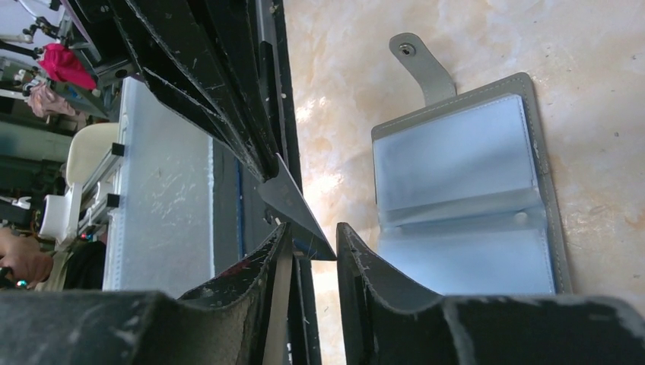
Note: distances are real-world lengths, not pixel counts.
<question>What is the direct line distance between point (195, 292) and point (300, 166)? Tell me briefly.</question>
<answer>About 0.234 m.</answer>
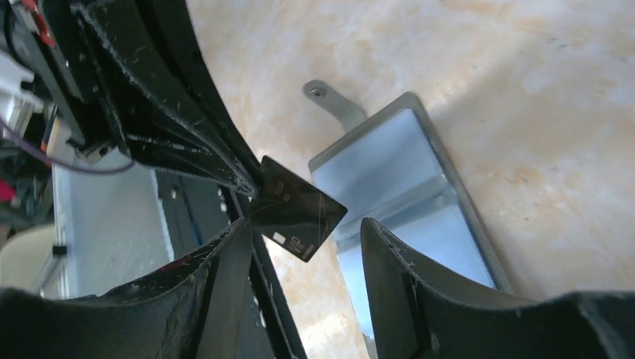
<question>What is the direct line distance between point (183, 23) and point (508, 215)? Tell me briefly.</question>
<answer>About 0.203 m.</answer>
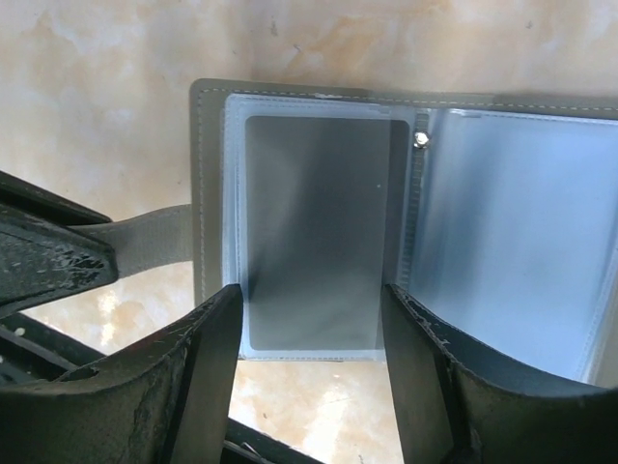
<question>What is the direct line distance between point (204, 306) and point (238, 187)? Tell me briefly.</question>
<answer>About 0.043 m.</answer>
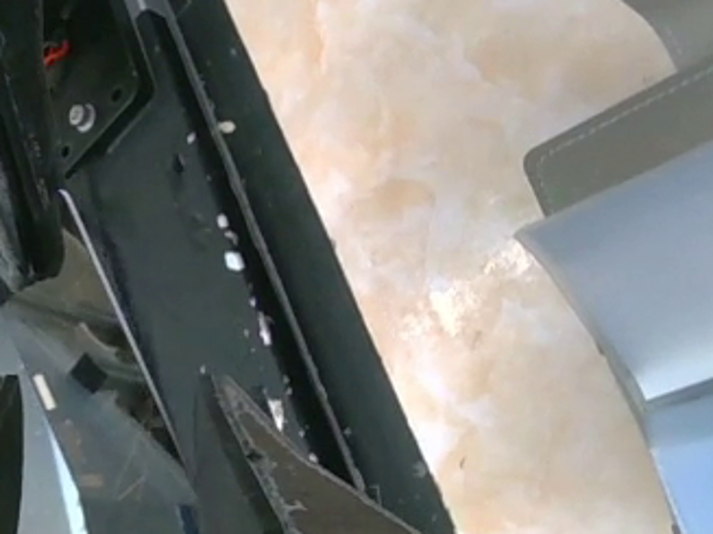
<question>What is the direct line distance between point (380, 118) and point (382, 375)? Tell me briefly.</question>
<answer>About 0.088 m.</answer>
